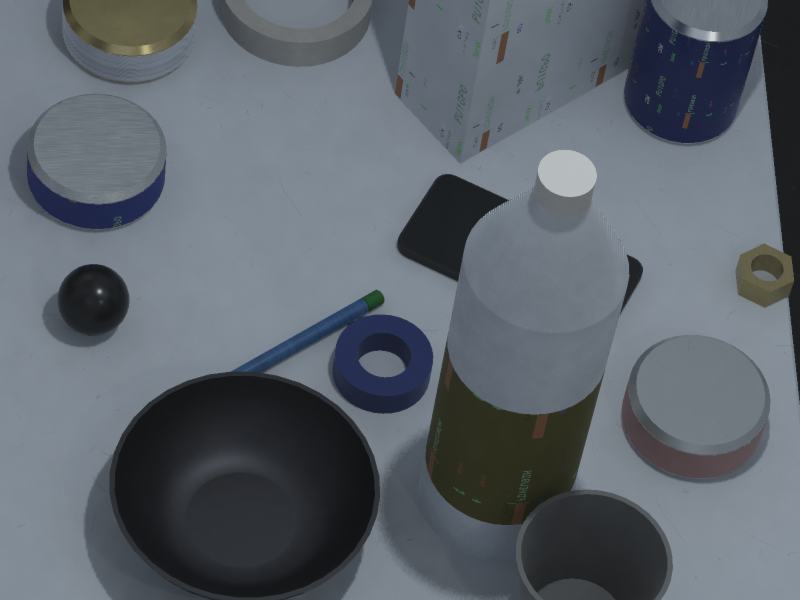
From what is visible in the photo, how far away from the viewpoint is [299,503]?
1817 mm

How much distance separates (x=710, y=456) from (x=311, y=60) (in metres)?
0.38

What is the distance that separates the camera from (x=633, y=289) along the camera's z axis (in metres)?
1.93

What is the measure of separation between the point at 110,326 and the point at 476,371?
0.915ft

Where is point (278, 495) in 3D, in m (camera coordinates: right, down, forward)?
(-0.070, 0.113, 1.819)

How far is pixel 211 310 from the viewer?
6.217 ft

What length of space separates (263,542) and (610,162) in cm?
36.4

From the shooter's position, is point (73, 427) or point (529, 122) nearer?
point (73, 427)

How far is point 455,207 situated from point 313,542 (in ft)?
0.85

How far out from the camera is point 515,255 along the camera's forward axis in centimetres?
161.2

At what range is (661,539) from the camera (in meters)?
1.74

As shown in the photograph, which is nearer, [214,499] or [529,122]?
[214,499]

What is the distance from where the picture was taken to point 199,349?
6.160 ft

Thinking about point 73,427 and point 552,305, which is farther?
point 73,427

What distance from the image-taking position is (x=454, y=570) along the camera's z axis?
180.6 cm

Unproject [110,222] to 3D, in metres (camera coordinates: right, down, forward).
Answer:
(-0.176, -0.047, 1.912)

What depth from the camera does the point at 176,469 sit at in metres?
1.82
